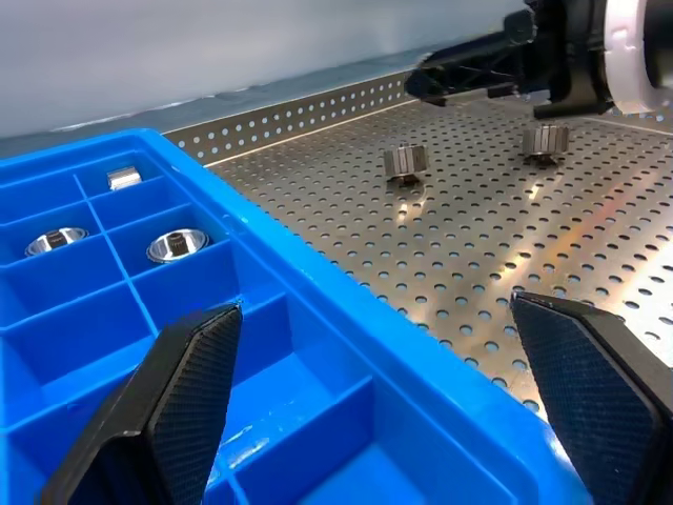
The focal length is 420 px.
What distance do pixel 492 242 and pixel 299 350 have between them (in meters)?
0.168

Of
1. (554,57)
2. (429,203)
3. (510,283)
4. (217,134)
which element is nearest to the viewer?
(554,57)

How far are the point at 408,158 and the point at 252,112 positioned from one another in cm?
19.3

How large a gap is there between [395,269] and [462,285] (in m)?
0.042

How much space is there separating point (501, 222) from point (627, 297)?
10.0cm

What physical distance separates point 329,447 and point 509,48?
186 mm

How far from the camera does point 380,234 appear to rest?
12.06 inches

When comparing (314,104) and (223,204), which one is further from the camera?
(314,104)

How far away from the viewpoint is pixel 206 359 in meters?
0.080

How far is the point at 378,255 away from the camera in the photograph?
0.928 ft

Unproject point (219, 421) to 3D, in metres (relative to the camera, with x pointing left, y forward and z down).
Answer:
(0.024, 0.085, 0.034)

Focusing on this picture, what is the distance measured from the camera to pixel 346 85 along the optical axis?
514mm

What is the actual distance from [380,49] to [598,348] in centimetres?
81.3

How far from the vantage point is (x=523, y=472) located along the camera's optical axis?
3.62 inches

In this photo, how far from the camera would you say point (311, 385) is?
184 mm

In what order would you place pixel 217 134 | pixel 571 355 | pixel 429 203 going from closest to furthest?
pixel 571 355 < pixel 429 203 < pixel 217 134

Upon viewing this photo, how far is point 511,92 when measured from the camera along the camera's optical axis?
203 mm

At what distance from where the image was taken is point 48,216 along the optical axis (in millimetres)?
252

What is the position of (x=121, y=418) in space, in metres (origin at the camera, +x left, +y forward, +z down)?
(0.032, 0.061, 0.024)

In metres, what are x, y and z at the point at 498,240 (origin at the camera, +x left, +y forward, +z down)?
(-0.113, 0.292, -0.011)

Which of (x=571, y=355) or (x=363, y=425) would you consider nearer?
(x=571, y=355)

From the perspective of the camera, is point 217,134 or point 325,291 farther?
point 217,134

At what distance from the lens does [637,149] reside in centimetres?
39.8
